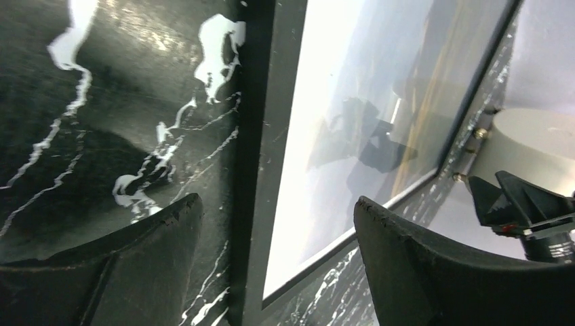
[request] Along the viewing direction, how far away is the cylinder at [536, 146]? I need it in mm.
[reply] I'd estimate 558 millimetres.
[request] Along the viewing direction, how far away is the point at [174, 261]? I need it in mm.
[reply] I'd estimate 110 millimetres.
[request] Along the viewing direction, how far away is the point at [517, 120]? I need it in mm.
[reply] I'd estimate 647 millimetres.
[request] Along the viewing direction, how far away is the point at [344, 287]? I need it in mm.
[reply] I'd estimate 482 millimetres.
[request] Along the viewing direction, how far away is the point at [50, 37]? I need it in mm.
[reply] I'd estimate 92 millimetres.
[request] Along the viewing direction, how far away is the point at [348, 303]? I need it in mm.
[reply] I'd estimate 562 millimetres.
